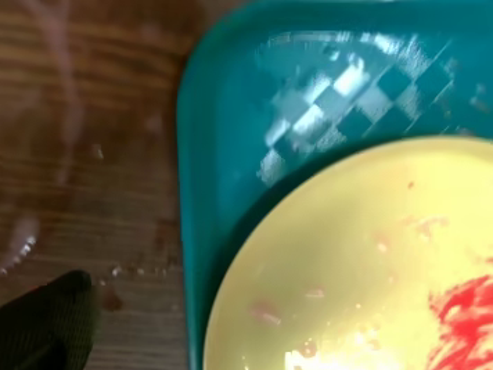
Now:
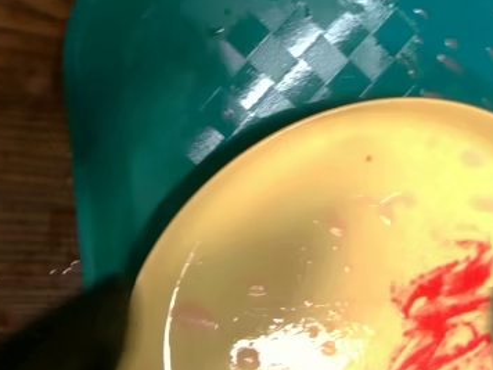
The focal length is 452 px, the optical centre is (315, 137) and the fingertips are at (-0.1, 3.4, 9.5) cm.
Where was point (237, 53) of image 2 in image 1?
[303, 99]
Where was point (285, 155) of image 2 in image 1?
[340, 183]
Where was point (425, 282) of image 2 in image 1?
[459, 292]
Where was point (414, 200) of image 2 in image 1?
[450, 221]
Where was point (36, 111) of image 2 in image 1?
[150, 144]
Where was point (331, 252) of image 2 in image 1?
[377, 265]
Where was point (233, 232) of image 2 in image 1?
[296, 245]
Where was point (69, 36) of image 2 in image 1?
[181, 88]
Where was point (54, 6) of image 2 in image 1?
[167, 64]
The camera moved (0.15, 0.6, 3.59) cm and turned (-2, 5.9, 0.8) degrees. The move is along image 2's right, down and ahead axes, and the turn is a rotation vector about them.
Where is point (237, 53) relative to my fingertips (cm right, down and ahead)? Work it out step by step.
In image 1: (303, 99)
Lens distortion: small
Corrected for the turn = (303, 99) rotated by (2, -5.9, -0.8) degrees = (255, 83)
Disparity in y = 83 − 53 = 30 px
Pixels from centre = 83 − 137 = -54 px
Depth = (focal length × move down − pixels from centre × move ahead) ÷ disparity = (452 × 0.6 − (-54) × 3.59) ÷ 30 = (271.2 − (-193.86)) ÷ 30 = 465.06 ÷ 30 = 15.5 cm
Right of the camera = (x − centre x) × depth ÷ focal length = (237 − 315) × 15.5 ÷ 452 = -2.7 cm
Down from the camera = (y − centre y) × depth ÷ focal length = (53 − 137) × 15.5 ÷ 452 = -2.9 cm
Offset = (right, down, depth) − fingertips = (-2.7, -2.9, 15.5) − (-0.1, 3.4, 9.5) = (-2.6, -6.3, 6.0) cm
If I closed now, would that point be between the fingertips? no
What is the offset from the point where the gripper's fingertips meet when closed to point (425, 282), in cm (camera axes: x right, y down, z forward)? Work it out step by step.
In image 1: (459, 292)
Lens distortion: small
Corrected for the turn = (459, 292) rotated by (2, -5.9, -0.8) degrees = (410, 269)
Disparity in x = 410 − 425 = -15 px
Pixels from centre = 410 − 315 = 95 px
Depth = (focal length × move right − pixels from centre × move ahead) ÷ disparity = (452 × 0.15 − 95 × 3.59) ÷ (-15) = (67.8 − 341.05) ÷ (-15) = -273.25 ÷ (-15) = 18.2 cm
Right of the camera = (x − centre x) × depth ÷ focal length = (425 − 315) × 18.2 ÷ 452 = 4.4 cm
Down from the camera = (y − centre y) × depth ÷ focal length = (282 − 137) × 18.2 ÷ 452 = 5.8 cm
Offset = (right, down, depth) − fingertips = (4.4, 5.8, 18.2) − (-0.1, 3.4, 9.5) = (4.5, 2.4, 8.7) cm
If I closed now, would that point be between the fingertips? no
